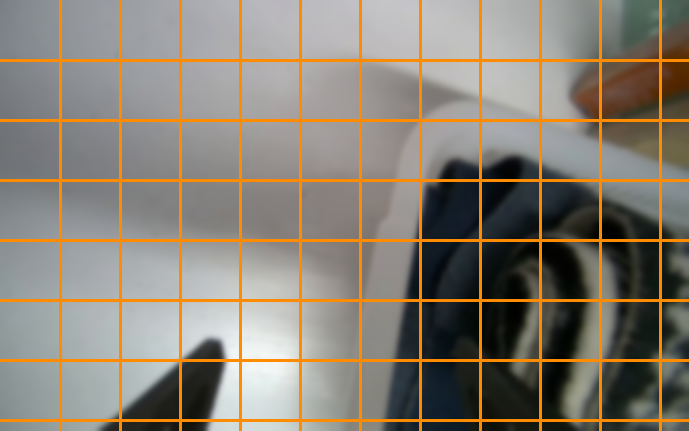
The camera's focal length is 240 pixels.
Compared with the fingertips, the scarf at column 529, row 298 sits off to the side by 8.6 centimeters to the right.
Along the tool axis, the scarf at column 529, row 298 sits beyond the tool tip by 1.9 centimeters.
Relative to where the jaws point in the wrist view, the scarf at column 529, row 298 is 0.5 centimeters up.
